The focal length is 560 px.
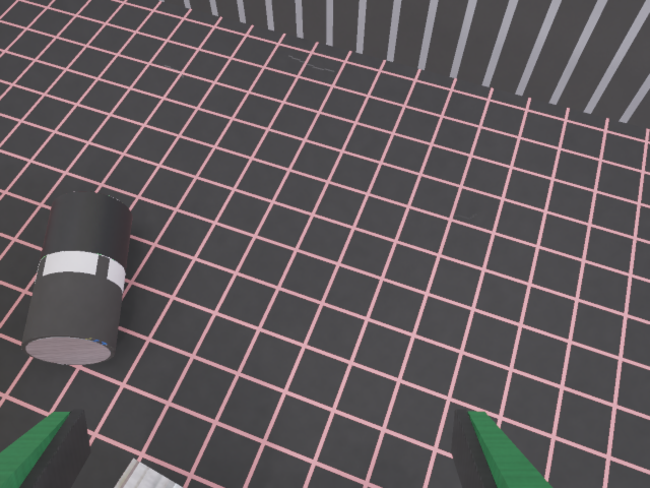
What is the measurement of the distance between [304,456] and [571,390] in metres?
0.085

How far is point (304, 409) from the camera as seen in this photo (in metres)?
0.174

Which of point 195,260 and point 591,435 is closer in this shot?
point 591,435

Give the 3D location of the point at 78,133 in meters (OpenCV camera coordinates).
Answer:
(-0.100, -0.045, 0.229)

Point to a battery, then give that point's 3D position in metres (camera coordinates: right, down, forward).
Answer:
(79, 281), at (-0.073, 0.011, 0.168)

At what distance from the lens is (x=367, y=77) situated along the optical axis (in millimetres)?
246

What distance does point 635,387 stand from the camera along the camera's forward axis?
17.7 cm

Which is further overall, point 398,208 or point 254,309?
point 398,208

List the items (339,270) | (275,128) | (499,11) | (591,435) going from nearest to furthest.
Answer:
(591,435)
(339,270)
(275,128)
(499,11)

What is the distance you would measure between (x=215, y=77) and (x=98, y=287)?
0.380ft

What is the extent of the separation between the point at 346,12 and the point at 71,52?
0.291m

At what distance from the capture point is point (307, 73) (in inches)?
9.72

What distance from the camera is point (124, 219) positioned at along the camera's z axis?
0.619 ft

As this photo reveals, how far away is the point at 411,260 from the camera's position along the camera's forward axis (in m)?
0.200

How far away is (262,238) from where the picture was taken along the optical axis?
0.204m

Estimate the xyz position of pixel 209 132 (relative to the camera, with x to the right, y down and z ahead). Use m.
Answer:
(-0.047, -0.045, 0.230)

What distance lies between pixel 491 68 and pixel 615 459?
0.382m

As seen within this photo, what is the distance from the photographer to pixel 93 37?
0.848 feet
